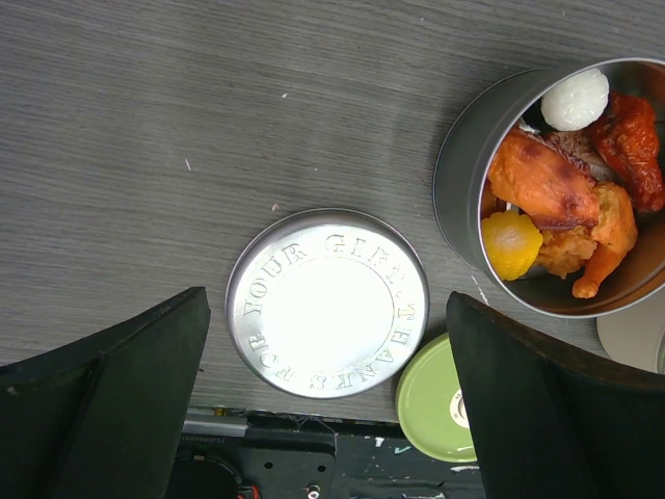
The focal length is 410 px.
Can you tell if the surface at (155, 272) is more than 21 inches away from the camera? no
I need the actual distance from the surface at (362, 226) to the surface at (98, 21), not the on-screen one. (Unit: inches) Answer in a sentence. The distance is about 7.1 inches.
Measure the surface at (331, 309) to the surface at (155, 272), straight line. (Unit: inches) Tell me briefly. About 4.5 inches apart.
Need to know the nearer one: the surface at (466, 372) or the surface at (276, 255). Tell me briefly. Closer: the surface at (466, 372)
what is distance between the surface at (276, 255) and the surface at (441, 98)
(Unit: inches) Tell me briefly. Around 5.3 inches, point to point.
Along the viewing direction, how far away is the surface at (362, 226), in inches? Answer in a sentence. Its depth is about 9.7 inches.
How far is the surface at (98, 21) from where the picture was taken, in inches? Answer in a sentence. That's 8.3 inches.
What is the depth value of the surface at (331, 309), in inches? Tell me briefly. About 10.3 inches.
